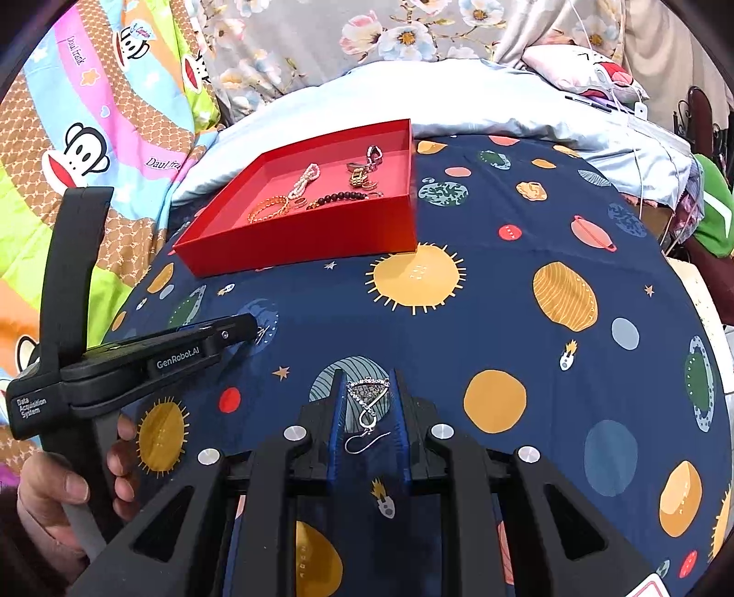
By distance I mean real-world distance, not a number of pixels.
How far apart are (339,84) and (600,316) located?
3.667ft

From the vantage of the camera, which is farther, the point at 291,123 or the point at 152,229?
the point at 291,123

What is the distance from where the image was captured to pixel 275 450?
69 mm

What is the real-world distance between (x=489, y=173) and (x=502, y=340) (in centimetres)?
21.5

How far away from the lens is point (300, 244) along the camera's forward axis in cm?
22.4

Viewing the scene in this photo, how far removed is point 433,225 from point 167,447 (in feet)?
0.925

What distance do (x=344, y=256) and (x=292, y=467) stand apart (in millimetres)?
184

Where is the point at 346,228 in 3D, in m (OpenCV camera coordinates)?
(-0.016, -0.060, 0.206)

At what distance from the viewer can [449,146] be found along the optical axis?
333 mm

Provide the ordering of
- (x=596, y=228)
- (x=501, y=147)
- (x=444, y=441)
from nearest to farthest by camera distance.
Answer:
1. (x=444, y=441)
2. (x=596, y=228)
3. (x=501, y=147)

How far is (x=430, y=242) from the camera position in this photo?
220mm

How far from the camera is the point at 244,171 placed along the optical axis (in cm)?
35.0

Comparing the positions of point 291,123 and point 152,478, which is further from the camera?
point 291,123

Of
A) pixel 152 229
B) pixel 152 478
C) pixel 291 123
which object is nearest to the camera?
pixel 152 478

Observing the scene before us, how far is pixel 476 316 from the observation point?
0.552 ft

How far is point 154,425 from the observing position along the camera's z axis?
171 mm

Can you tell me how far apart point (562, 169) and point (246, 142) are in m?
0.624

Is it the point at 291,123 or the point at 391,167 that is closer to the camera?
the point at 391,167

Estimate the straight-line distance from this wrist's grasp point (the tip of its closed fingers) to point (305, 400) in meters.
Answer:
0.054

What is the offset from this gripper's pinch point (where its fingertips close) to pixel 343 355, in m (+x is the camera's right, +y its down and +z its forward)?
(-0.016, -0.008, 0.046)

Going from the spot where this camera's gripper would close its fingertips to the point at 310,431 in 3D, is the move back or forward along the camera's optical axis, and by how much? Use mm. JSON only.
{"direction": "back", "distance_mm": 48}

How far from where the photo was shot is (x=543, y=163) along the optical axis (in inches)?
10.83

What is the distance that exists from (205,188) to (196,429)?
1.541 feet

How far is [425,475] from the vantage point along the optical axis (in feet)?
0.215

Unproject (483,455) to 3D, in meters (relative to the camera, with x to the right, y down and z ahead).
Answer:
(0.032, 0.040, 0.066)

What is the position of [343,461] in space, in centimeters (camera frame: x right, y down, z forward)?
(-1.3, 7.9, 13.3)

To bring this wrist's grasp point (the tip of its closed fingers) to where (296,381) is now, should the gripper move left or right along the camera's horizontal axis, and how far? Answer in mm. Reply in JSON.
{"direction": "left", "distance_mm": 47}
